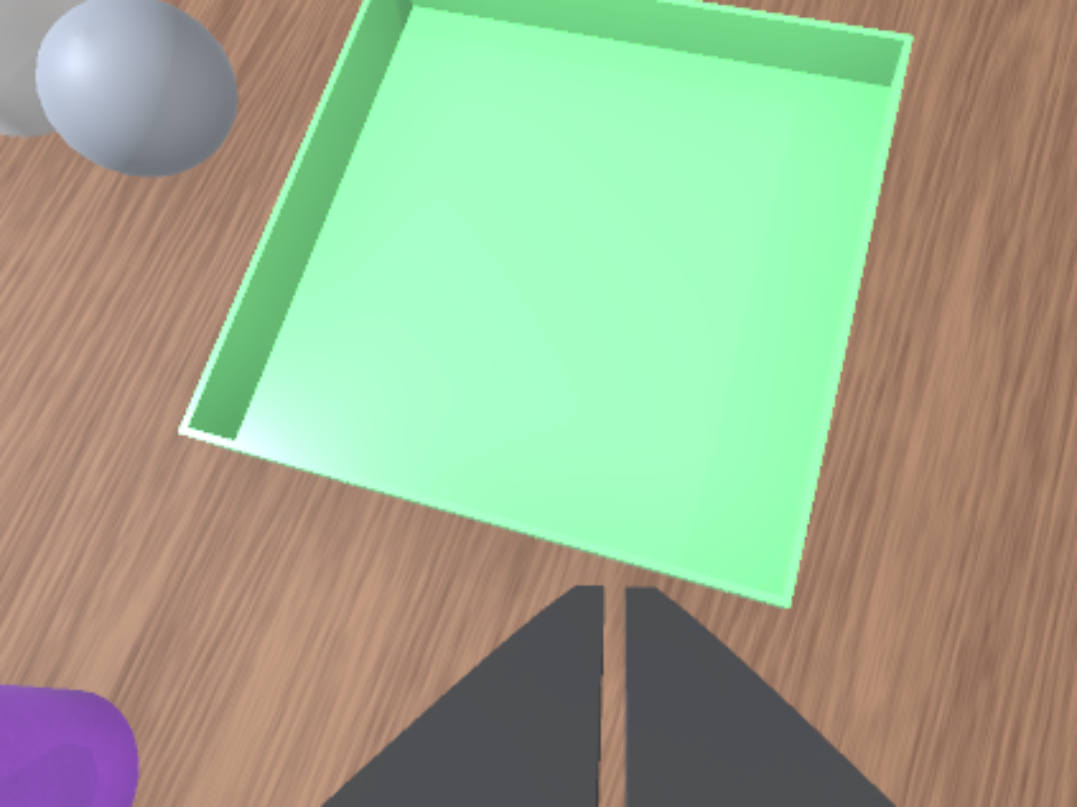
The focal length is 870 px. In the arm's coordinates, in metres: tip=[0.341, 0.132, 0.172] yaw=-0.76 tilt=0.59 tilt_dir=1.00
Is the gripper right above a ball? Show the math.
Ball: at (136, 85)
Going straight down, the gripper lands at: (674, 613)
Offset right in the picture ≈ -0.182 m
Offset up in the picture ≈ 0.172 m
Picture right, in the arm's axes = (cos(yaw), sin(yaw)) = (cos(-0.76), sin(-0.76)) = (0.725, -0.689)
Picture up, in the arm's axes = (-sin(yaw), cos(yaw)) = (0.689, 0.725)
Move = offset right × picture right + offset up × picture up = -0.182 × (0.725, -0.689) + 0.172 × (0.689, 0.725) = (-0.013, 0.250) m
Target = tip + move = (0.341, 0.132) + (-0.013, 0.250) = (0.328, 0.382) m
Length of the move = √((-0.013)² + 0.250²) = 0.250 m
Lined up (within 0.02 m)? 0.250 ≥ 0.02, so no
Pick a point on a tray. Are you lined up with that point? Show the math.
Tray: at (569, 268)
Going straight down, the gripper lands at: (674, 613)
Offset right in the picture ≈ -0.037 m
Offset up in the picture ≈ 0.120 m
Picture right, in the arm's axes = (cos(yaw), sin(yaw)) = (cos(-0.76), sin(-0.76)) = (0.725, -0.689)
Picture up, in the arm's axes = (-sin(yaw), cos(yaw)) = (0.689, 0.725)
Move = offset right × picture right + offset up × picture up = -0.037 × (0.725, -0.689) + 0.120 × (0.689, 0.725) = (0.056, 0.112) m
Target = tip + move = (0.341, 0.132) + (0.056, 0.112) = (0.397, 0.244) m
Length of the move = √(0.056² + 0.112²) = 0.125 m
Lined up (within 0.02 m)? 0.125 ≥ 0.02, so no
